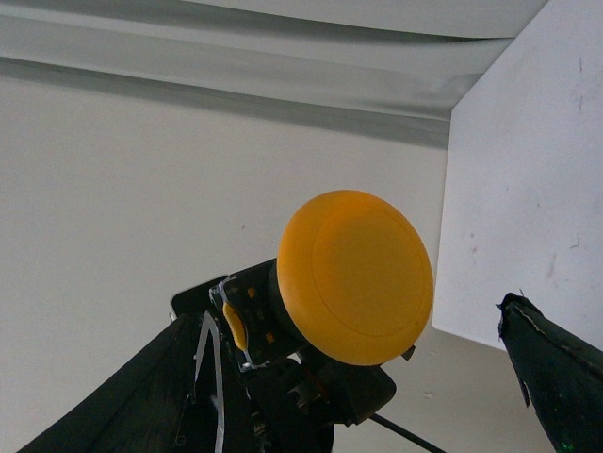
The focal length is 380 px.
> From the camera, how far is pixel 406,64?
0.656 metres.
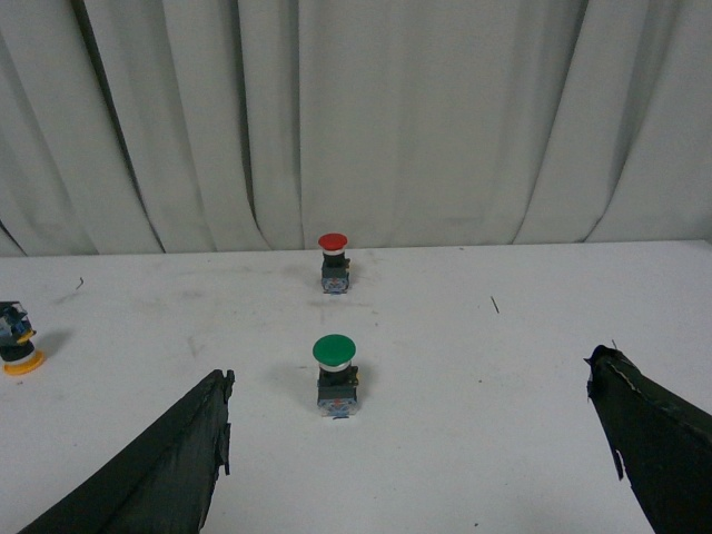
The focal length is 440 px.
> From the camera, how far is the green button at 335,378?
0.395 metres.
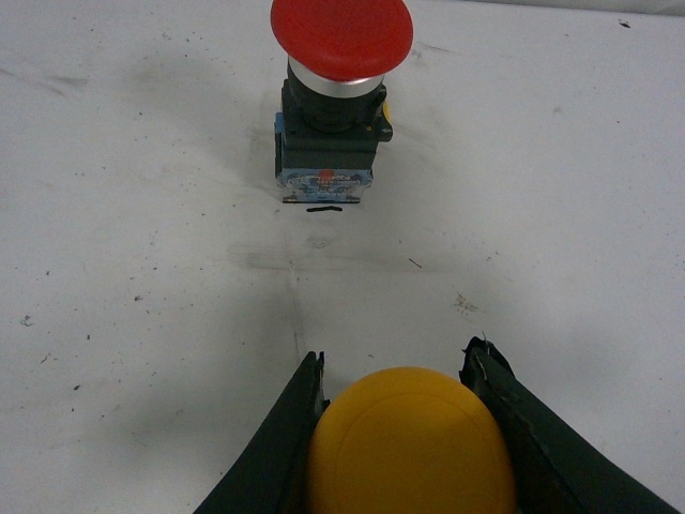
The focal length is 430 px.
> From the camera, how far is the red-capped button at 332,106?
0.127 metres.
